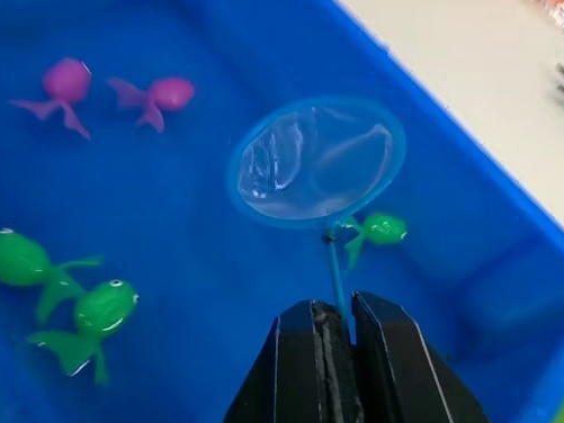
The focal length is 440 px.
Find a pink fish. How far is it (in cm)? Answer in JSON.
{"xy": [66, 81], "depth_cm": 18.0}
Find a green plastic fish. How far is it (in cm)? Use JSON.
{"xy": [382, 230], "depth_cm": 20.3}
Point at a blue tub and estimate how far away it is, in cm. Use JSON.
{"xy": [507, 297], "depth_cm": 19.0}
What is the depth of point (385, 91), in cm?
18.9
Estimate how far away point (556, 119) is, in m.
0.354
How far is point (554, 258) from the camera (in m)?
0.169
